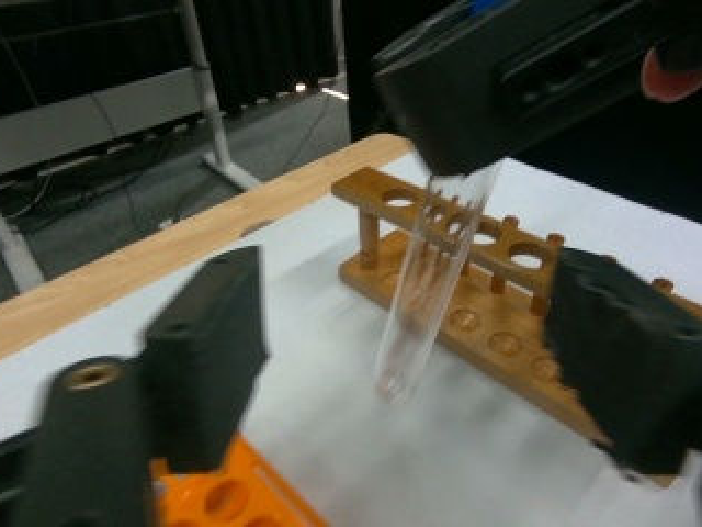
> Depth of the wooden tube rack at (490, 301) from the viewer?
0.322 m
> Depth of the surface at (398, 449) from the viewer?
0.259 m
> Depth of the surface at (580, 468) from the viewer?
0.243 m
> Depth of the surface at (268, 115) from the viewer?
2.297 m
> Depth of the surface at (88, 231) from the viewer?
1.591 m
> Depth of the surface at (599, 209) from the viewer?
0.427 m
